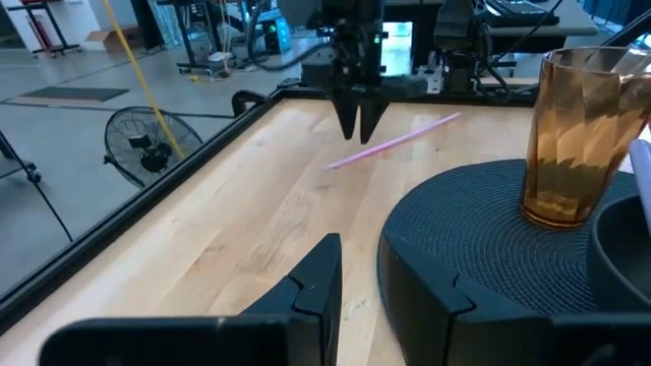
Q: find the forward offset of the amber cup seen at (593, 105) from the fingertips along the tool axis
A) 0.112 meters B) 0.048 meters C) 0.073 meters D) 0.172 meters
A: D)
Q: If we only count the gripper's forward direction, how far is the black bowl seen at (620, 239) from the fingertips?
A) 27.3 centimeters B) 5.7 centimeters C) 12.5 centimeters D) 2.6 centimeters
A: C)
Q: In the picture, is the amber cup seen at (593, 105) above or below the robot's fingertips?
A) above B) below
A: A)
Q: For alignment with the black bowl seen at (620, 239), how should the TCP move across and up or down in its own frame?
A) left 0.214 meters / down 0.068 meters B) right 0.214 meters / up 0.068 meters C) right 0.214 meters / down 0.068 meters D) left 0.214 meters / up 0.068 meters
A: C)
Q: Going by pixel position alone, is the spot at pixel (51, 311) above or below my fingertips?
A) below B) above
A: A)
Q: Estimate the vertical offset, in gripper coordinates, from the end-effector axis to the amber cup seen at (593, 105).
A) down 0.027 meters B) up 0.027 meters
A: B)
